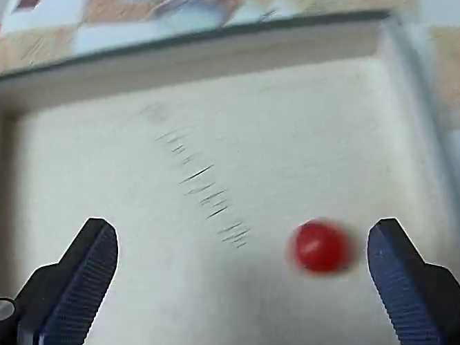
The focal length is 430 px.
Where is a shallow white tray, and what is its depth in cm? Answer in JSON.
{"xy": [168, 54], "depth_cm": 19.2}
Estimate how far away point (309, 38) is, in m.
0.195
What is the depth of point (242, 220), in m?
0.180
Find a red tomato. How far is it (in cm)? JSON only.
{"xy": [320, 247], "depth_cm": 15.6}
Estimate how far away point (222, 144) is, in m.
0.195
